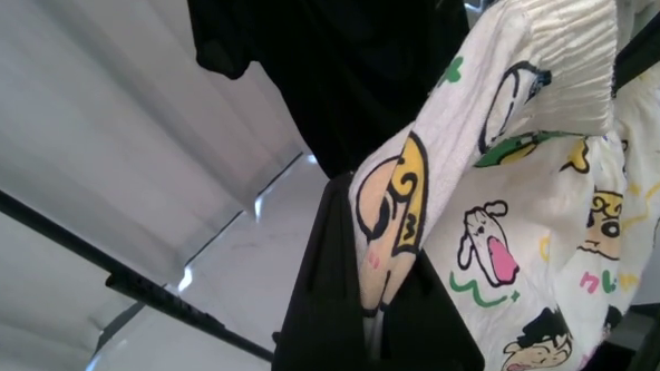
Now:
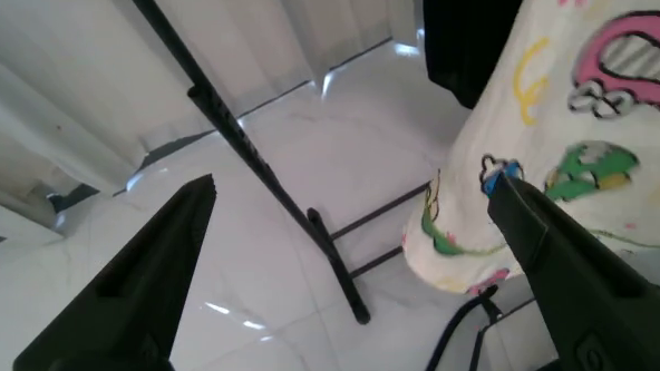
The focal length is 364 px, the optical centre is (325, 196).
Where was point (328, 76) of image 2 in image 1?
[257, 201]
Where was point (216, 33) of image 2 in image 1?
[143, 200]
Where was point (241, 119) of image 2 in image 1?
[188, 267]
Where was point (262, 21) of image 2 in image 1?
[182, 176]
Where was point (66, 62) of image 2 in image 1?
out of view
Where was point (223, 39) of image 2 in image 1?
[150, 202]
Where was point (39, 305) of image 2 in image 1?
out of view
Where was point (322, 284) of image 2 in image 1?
out of view
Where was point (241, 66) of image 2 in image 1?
[174, 219]
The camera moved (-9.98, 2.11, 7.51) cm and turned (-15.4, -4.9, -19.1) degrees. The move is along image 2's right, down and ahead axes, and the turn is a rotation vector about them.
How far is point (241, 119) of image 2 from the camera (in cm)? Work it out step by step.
In image 1: (188, 267)
Lens distortion: small
With the camera's turn undone = (188, 267) rotated by (15.4, 4.9, 19.1) degrees = (223, 127)
Disparity in x = 223 − 241 = -18 px
Pixels from centre = 223 − 325 = -102 px
Depth = (focal length × move right − pixels from centre × move ahead) / disparity = (364 × (-9.98) − (-102) × 7.51) / (-18) = (-3632.72 − (-766.02)) / (-18) = -2866.7 / (-18) = 159.3 cm
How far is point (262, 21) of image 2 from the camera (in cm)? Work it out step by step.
In image 1: (182, 176)
Lens distortion: small
With the camera's turn undone = (182, 176) rotated by (15.4, 4.9, 19.1) degrees = (239, 34)
Disparity in x = 239 − 262 = -23 px
Pixels from centre = 239 − 325 = -86 px
Depth = (focal length × move right − pixels from centre × move ahead) / disparity = (364 × (-9.98) − (-86) × 7.51) / (-23) = (-3632.72 − (-645.86)) / (-23) = -2986.86 / (-23) = 129.9 cm
